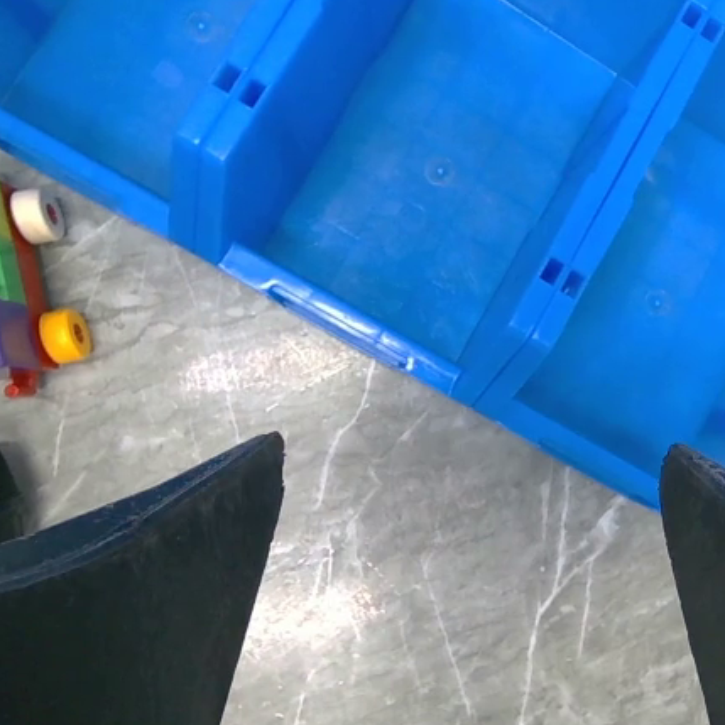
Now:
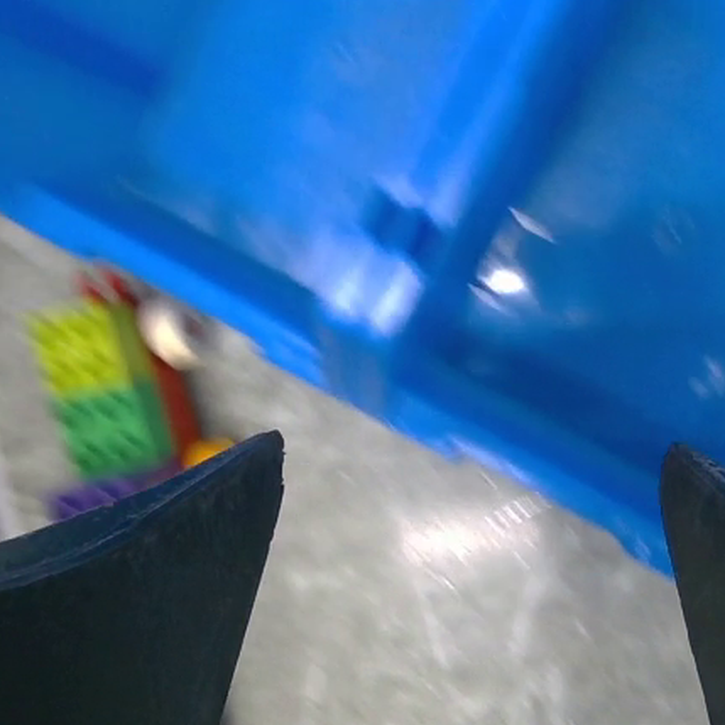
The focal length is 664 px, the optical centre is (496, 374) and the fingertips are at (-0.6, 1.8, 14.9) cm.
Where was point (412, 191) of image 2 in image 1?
[241, 62]
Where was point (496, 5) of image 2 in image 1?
out of view
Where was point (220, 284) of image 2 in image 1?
[84, 155]
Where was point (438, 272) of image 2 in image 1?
[261, 115]
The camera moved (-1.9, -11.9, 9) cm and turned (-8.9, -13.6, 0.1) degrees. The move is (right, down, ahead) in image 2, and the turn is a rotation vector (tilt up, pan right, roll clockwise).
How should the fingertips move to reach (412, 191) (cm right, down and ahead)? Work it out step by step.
Same point in image 1: (241, 62)
Lens distortion: small
Corrected for the turn = (241, 62) rotated by (8.9, 13.6, -0.1) degrees = (395, -50)
Parallax in y = -50 - 191 = -241 px
Pixels from centre = -50 - 374 = -424 px
Depth = (focal length * move down - pixels from centre * move ahead) / parallax = (664 * (-11.9) - (-424) * 9) / (-241) = (-7901.6 - (-3816)) / (-241) = -4085.6 / (-241) = 17.0 cm
Right of the camera = (x - centre x) * depth / focal length = (412 - 496) * 17.0 / 664 = -2.2 cm
Down from the camera = (y - centre y) * depth / focal length = (191 - 374) * 17.0 / 664 = -4.7 cm
Offset = (right, down, depth) - fingertips = (-2.2, -4.7, 17.0) - (-0.6, 1.8, 14.9) = (-1.6, -6.5, 2.1) cm
Is that point where the fingertips would close? no
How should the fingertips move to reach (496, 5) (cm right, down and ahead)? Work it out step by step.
Same point in image 1: out of view, so can't triangulate
Depth: about 16.0 cm
Right of the camera = (x - centre x) * depth / focal length = (496 - 496) * 16.0 / 664 = 0.0 cm
Down from the camera = (y - centre y) * depth / focal length = (5 - 374) * 16.0 / 664 = -8.9 cm
Offset = (right, down, depth) - fingertips = (0.0, -8.9, 16.0) - (-0.6, 1.8, 14.9) = (0.6, -10.7, 1.1) cm
Is that point where the fingertips would close? no
